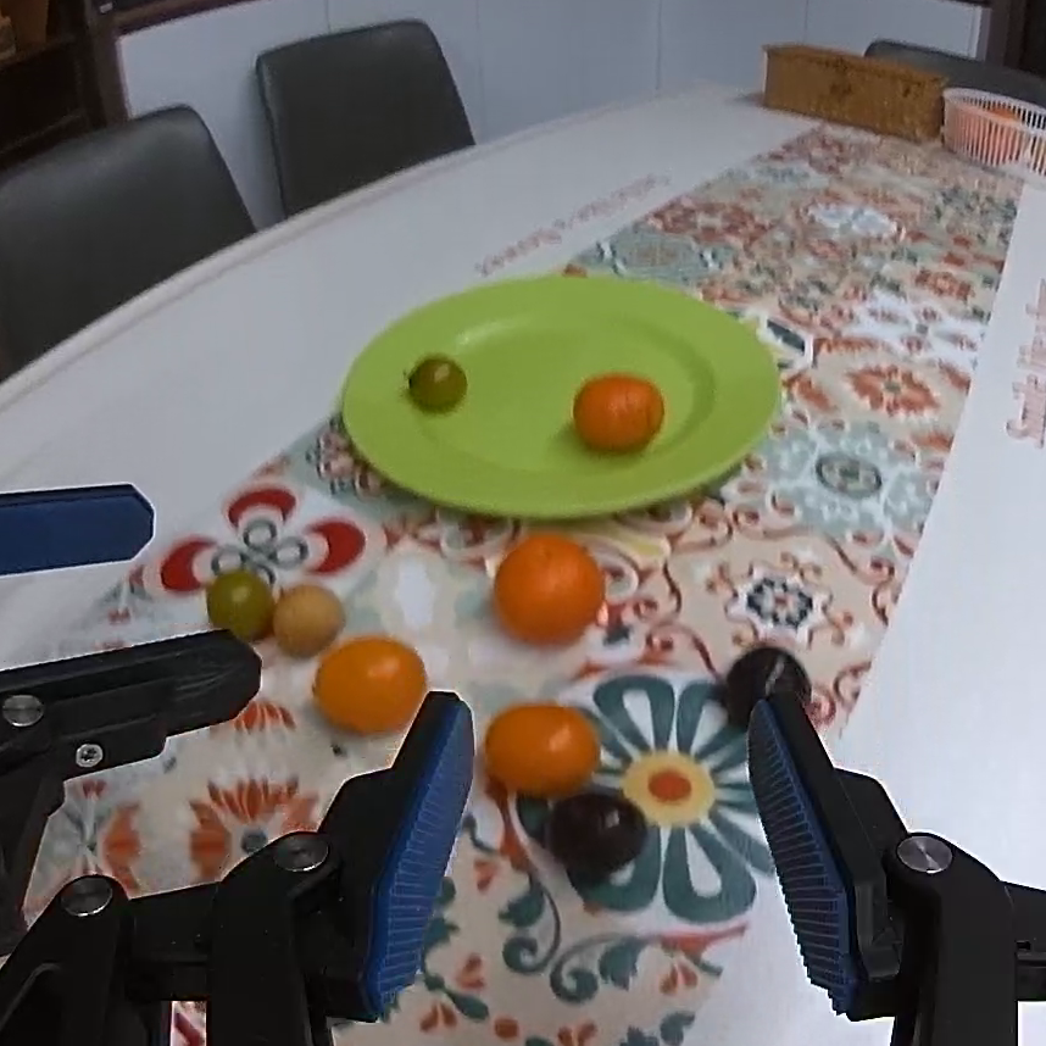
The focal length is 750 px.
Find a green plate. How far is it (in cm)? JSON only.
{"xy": [528, 340], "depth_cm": 42.5}
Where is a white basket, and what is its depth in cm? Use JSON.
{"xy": [1002, 132], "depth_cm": 80.6}
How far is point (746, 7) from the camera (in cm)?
170.6
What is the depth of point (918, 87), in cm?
85.3
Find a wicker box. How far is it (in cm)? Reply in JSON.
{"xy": [894, 99], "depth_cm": 87.9}
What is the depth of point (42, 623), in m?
0.27
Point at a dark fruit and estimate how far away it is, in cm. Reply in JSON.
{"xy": [596, 830], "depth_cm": 19.5}
